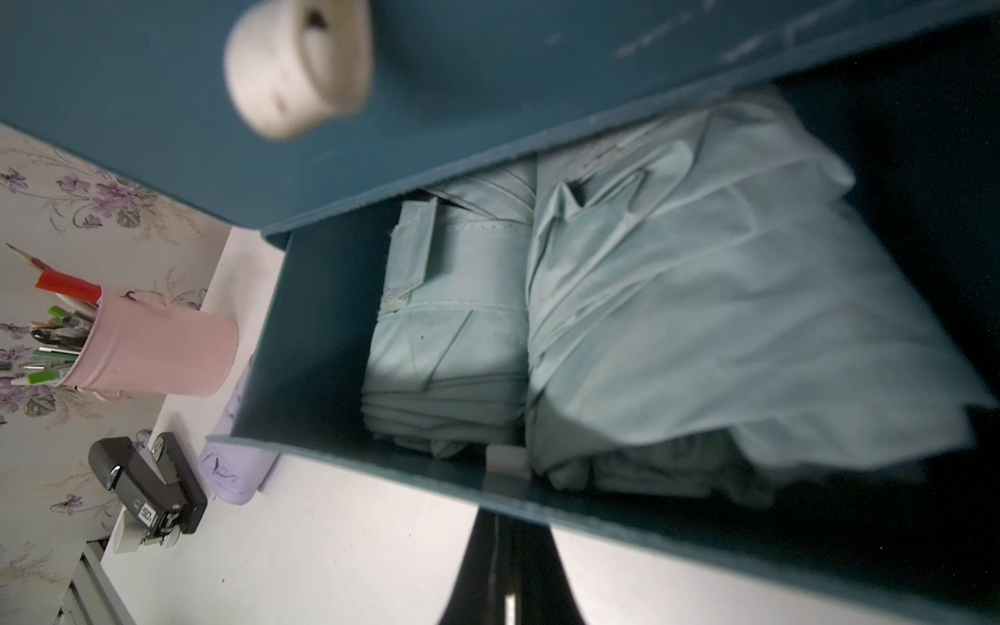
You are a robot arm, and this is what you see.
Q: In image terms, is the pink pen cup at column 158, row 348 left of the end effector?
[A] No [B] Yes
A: [B] Yes
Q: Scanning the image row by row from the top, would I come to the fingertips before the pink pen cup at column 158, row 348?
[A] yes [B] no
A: [B] no
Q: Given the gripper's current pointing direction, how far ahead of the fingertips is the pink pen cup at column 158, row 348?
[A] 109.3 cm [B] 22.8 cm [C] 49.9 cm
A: [B] 22.8 cm
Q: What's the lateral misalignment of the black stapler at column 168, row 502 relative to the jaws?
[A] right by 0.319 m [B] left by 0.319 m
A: [B] left by 0.319 m
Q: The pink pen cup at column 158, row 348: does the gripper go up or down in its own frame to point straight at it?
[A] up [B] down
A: [B] down
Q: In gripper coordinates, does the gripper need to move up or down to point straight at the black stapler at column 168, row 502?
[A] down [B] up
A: [A] down
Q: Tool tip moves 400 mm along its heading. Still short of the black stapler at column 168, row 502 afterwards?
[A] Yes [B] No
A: [B] No
